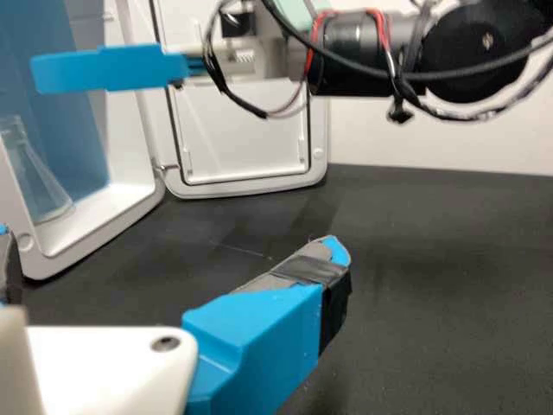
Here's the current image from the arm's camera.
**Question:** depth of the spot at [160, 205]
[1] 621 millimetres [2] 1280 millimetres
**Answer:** [1]

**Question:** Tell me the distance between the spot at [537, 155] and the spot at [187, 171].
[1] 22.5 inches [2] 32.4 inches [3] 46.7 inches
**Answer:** [1]

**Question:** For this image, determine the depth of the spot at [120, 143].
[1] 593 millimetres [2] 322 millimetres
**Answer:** [1]

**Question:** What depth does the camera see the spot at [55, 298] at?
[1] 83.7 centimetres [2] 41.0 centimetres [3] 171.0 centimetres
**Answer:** [2]

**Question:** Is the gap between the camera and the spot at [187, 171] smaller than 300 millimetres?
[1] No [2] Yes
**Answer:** [1]

